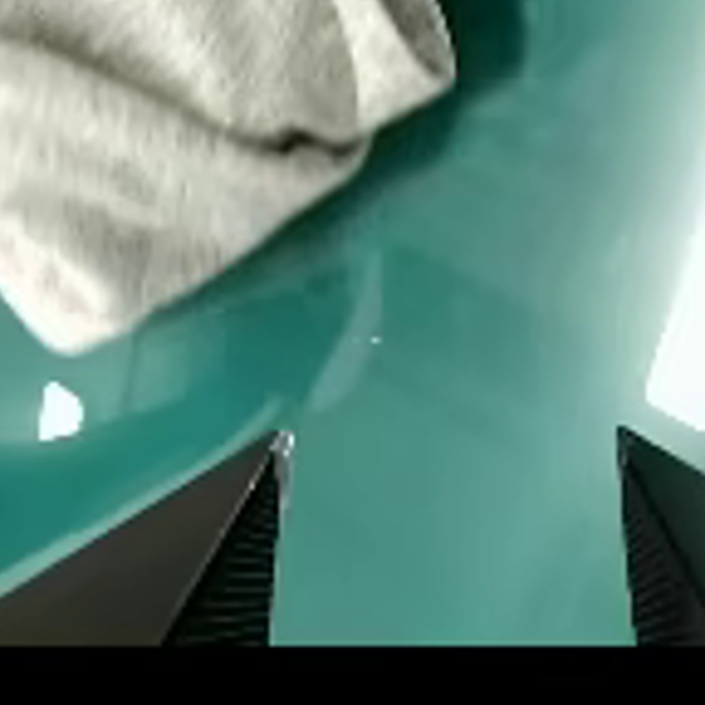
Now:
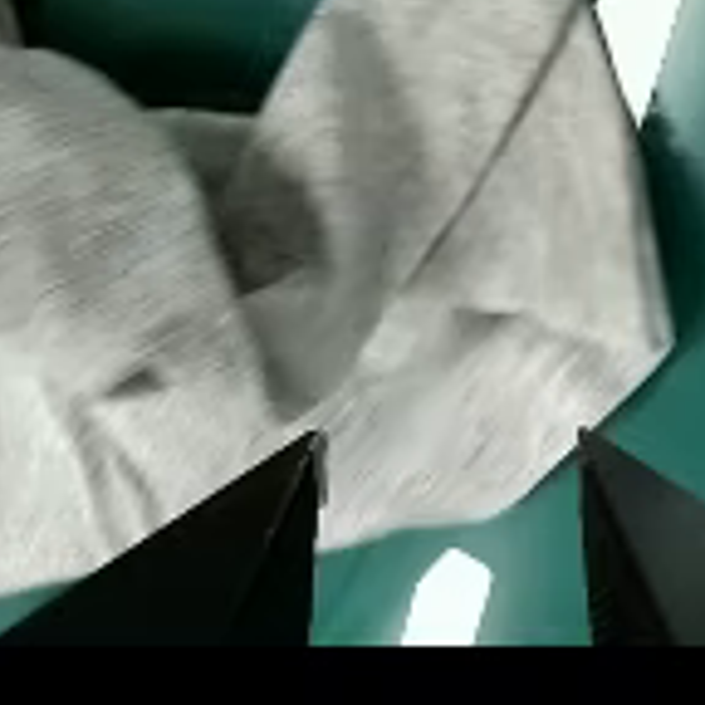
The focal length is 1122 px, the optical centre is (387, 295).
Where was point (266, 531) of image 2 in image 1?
on the gripper
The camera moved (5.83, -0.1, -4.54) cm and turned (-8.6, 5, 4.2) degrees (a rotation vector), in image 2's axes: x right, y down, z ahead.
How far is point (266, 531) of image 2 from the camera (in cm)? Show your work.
Match in image 1: it moves with the camera, so can't triangulate
Estimated depth ≈ 13.2 cm
